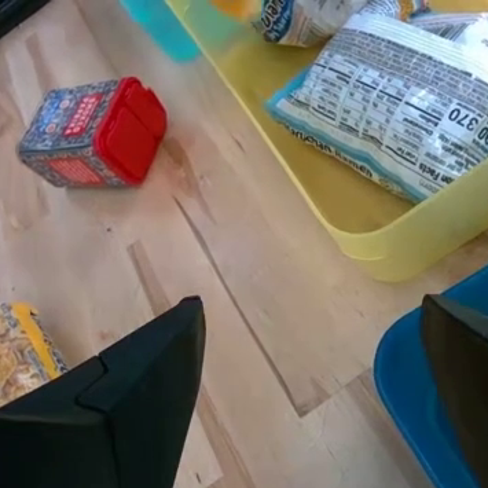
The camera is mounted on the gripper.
(1) Sliding the small red spice box at pixel (88,145) straight sideways out of the frame, which way is the longer trip, left or right?
Solution: right
(2) Which side of the frame, right or left, is free of the red cap at pixel (128,136)?
Solution: right
